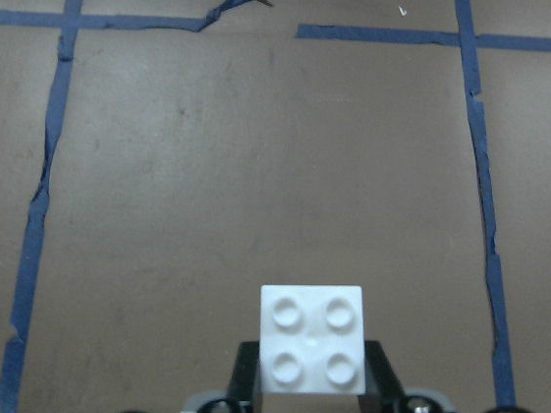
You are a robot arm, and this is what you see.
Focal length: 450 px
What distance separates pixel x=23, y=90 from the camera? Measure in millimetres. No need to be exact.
It's roughly 260 millimeters from the lens.

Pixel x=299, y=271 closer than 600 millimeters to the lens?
Yes.

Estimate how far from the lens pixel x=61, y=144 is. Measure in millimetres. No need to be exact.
I'd estimate 252 millimeters.

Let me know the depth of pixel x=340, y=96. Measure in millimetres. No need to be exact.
I'd estimate 266 millimeters.

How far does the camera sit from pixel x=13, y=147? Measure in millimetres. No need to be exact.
Roughly 251 millimeters from the viewpoint.

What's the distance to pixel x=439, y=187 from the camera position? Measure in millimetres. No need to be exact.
Its depth is about 253 millimeters.

